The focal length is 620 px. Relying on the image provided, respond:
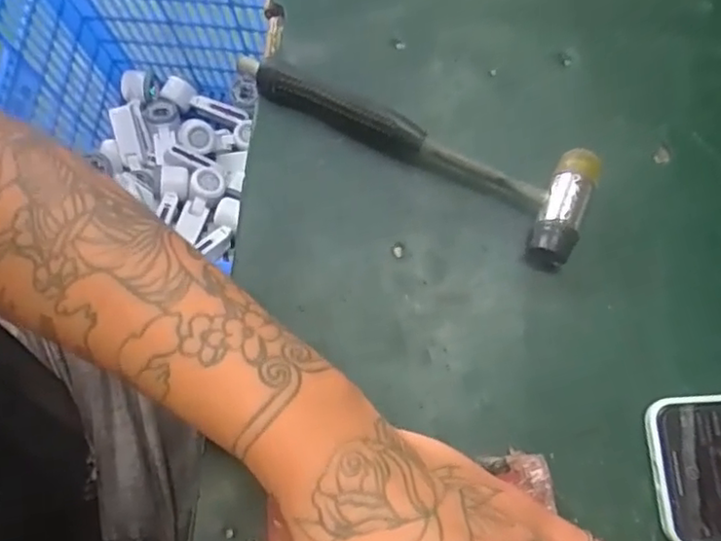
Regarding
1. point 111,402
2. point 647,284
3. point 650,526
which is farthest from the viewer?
point 111,402

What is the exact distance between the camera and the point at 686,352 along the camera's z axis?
1.103 feet

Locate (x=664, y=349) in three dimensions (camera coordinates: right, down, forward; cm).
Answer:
(16.4, 4.3, 33.7)

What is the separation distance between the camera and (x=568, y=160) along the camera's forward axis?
0.34m

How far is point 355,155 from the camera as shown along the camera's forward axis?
0.36 m

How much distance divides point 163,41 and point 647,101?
90.1 cm

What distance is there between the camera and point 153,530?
0.44m

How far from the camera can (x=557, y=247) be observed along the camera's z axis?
0.33 metres

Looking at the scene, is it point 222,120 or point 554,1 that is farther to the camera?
point 222,120

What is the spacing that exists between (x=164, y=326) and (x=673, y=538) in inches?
10.38

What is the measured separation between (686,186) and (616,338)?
0.338 ft

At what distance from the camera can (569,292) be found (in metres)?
0.34

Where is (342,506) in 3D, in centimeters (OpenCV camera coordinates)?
(-0.7, 8.8, 23.2)

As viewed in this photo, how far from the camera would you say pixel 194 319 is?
0.26m

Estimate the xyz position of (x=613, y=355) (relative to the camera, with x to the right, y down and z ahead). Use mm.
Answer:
(137, 46, 337)

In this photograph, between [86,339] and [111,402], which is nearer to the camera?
[86,339]

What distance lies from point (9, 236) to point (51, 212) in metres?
0.02

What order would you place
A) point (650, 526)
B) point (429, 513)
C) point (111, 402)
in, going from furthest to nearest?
point (111, 402) > point (650, 526) > point (429, 513)

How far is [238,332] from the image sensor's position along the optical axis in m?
0.26

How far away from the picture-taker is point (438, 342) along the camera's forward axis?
0.34 metres

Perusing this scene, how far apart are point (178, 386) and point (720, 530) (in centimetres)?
26.7

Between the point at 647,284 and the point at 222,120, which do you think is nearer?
the point at 647,284
